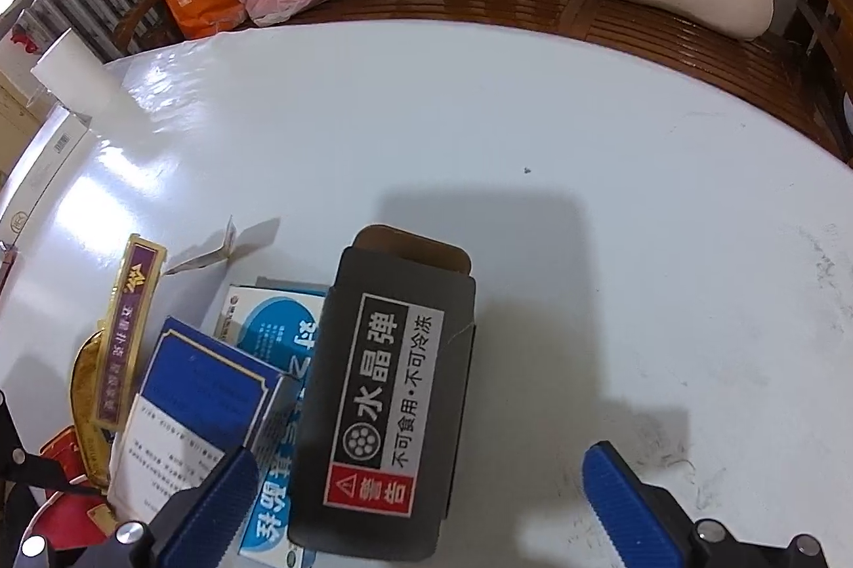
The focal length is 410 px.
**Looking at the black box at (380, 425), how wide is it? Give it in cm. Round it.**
~5 cm

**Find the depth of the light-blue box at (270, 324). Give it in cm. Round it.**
~15 cm

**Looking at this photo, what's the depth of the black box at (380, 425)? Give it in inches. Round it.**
~5 in

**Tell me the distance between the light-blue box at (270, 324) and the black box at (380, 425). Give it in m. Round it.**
~0.06 m

